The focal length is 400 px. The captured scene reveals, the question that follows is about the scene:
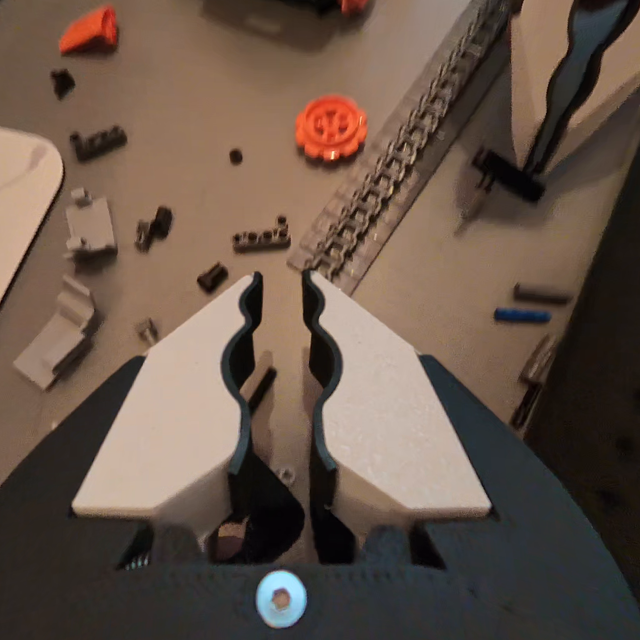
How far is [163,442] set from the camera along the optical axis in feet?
0.234

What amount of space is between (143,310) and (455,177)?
18.3cm

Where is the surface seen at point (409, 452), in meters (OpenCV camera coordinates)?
(0.015, 0.024, 0.074)

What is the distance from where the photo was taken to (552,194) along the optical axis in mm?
224

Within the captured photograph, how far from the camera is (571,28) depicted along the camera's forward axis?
172 millimetres

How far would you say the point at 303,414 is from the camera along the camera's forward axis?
193 millimetres

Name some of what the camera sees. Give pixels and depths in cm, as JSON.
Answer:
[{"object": "grey track strip", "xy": [376, 192], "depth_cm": 21.9}, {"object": "orange wedge", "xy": [89, 30], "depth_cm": 24.4}, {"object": "black beam", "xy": [506, 176], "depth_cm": 20.3}, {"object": "orange gear wheel", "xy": [332, 129], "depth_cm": 22.5}]

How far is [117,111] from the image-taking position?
0.242m

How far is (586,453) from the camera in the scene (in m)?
0.170

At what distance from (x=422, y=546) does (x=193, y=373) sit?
55 mm

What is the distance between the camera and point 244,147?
0.234 metres

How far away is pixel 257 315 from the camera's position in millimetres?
126

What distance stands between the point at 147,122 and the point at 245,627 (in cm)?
26.9

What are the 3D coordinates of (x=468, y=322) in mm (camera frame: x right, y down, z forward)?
(70, 1, 205)
